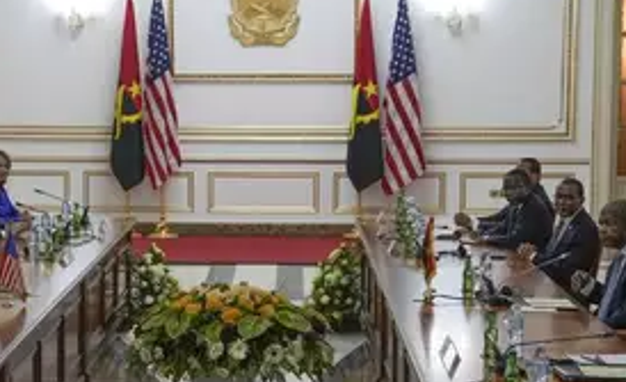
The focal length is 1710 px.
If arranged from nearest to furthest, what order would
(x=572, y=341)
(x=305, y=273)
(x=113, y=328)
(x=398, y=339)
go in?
(x=572, y=341)
(x=398, y=339)
(x=113, y=328)
(x=305, y=273)

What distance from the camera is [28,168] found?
14.6 m

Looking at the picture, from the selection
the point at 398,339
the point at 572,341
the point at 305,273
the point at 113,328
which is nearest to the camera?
the point at 572,341

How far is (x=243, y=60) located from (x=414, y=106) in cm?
150

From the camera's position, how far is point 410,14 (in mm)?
14490

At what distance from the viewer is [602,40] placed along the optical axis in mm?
14577

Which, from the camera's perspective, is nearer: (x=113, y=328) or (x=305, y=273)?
(x=113, y=328)

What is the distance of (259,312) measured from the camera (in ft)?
24.2

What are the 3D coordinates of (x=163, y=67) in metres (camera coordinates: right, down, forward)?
(-1.26, -1.04, 14.36)

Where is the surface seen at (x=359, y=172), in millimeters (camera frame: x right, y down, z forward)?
(389, -152, 14447)

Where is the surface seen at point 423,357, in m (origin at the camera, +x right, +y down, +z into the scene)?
(0.40, 0.61, 6.29)

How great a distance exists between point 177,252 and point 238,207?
88 centimetres

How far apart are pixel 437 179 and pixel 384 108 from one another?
30.6 inches

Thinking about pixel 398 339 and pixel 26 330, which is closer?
pixel 26 330

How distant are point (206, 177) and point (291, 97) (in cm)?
99

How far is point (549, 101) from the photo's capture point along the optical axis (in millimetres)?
14614

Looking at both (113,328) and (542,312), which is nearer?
(542,312)

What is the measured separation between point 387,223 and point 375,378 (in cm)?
208

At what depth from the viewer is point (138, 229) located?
14.5 meters

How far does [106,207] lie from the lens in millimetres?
14737

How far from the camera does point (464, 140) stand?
14.6 m

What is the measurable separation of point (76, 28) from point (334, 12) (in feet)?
7.21

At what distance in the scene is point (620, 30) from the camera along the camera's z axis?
14759mm
